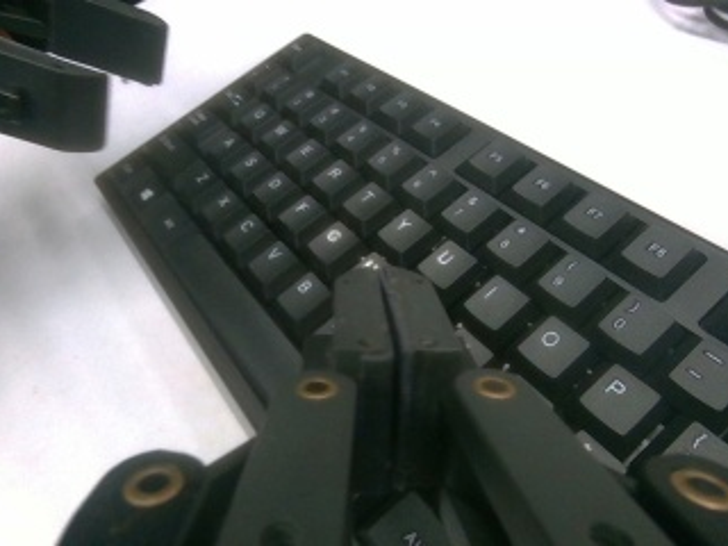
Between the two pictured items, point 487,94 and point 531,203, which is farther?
point 487,94

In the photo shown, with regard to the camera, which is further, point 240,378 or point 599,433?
point 240,378

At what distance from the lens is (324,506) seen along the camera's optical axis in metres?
0.049

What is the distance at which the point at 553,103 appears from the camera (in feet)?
0.701

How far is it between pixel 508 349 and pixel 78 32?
0.184 meters

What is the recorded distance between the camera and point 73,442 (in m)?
0.162

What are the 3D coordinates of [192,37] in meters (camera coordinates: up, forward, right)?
(0.152, 0.311, -0.111)

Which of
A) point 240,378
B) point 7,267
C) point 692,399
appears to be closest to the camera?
point 692,399

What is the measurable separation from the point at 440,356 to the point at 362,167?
121 millimetres

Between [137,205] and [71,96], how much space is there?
80mm

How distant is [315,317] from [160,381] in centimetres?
6.5

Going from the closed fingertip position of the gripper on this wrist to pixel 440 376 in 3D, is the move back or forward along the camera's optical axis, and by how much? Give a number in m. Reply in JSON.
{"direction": "back", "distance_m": 0.037}

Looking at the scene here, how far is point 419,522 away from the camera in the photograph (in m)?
0.113

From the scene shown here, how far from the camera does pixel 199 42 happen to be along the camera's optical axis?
1.007 feet

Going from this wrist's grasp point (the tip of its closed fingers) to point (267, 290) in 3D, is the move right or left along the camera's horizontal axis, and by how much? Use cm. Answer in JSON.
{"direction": "left", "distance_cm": 3.3}

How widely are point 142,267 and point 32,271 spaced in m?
0.057

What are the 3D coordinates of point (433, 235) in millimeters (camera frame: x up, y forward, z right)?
(12, 157, 22)

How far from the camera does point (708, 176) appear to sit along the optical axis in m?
0.178

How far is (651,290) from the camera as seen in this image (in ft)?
0.445

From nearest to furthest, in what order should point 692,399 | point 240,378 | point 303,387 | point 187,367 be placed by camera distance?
point 303,387 → point 692,399 → point 240,378 → point 187,367

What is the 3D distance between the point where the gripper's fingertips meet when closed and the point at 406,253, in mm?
45

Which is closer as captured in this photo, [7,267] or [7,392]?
[7,392]

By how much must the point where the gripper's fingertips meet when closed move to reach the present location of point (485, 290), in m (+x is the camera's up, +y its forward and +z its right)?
(0.002, 0.029, 0.032)

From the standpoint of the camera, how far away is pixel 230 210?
18.4 centimetres

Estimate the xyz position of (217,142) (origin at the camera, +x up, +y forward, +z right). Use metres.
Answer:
(0.056, 0.208, -0.063)

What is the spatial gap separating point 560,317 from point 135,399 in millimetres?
140

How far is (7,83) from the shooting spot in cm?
12.0
